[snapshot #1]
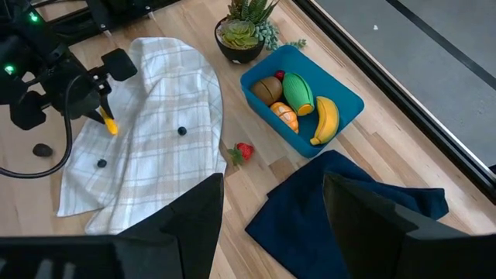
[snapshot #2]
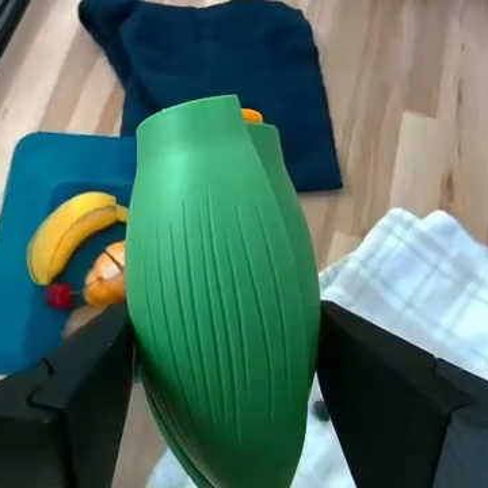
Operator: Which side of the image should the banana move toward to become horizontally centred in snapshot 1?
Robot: left
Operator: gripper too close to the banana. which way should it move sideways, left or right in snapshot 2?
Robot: right
